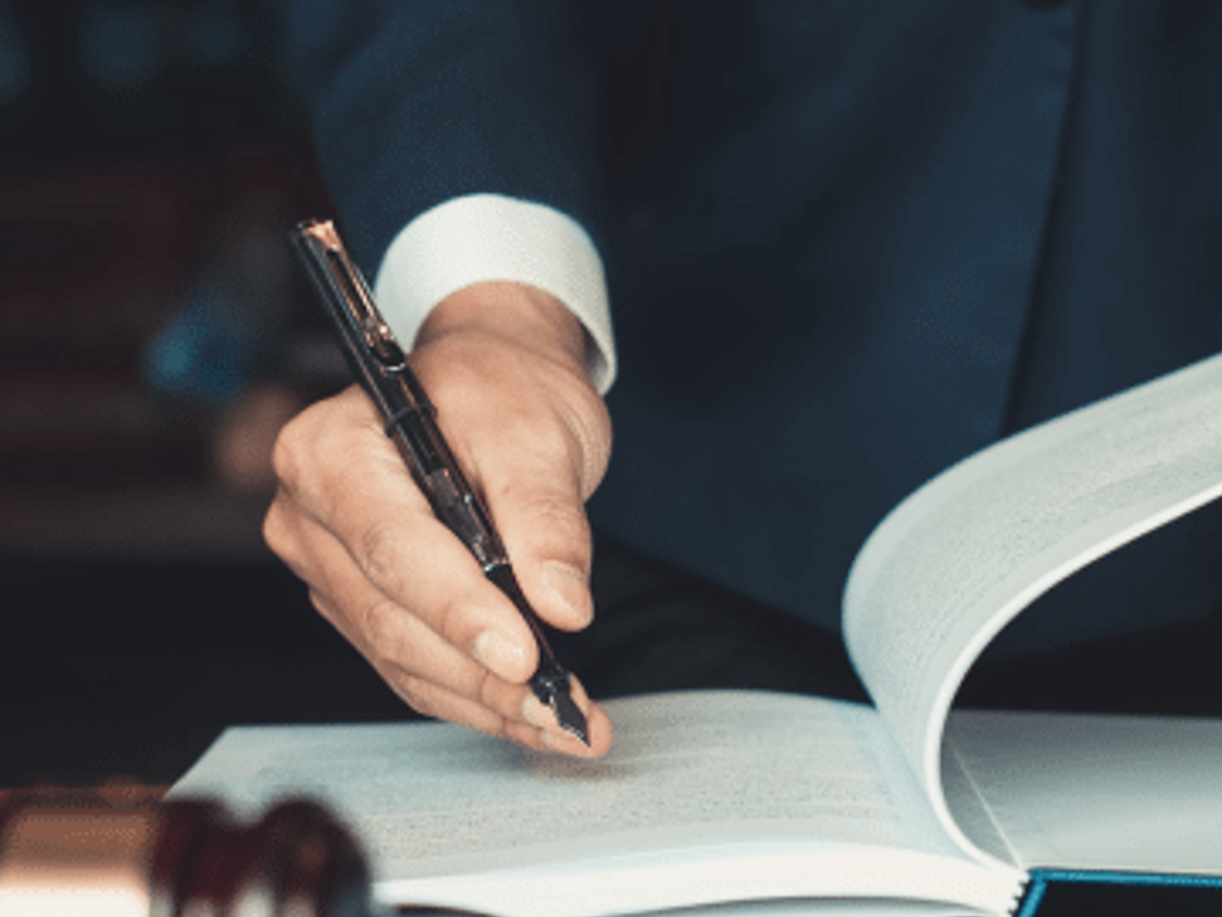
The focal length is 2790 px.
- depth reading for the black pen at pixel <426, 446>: 617mm.
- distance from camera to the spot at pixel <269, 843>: 366mm.
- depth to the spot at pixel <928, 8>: 854mm.
